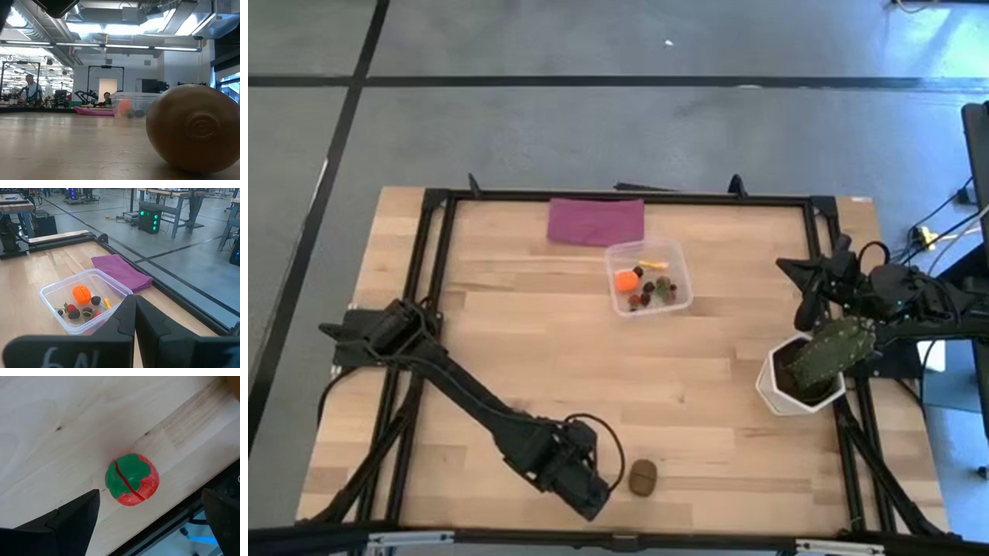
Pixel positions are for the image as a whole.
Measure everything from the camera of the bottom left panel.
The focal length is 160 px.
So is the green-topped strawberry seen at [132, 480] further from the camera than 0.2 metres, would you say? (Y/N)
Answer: N
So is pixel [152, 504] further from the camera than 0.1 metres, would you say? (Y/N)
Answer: Y
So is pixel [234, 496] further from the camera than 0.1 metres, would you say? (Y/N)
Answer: Y
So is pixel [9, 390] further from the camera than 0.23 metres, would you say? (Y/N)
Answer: N
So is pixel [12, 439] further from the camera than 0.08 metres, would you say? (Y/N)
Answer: Y
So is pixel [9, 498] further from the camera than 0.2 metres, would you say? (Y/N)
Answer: N
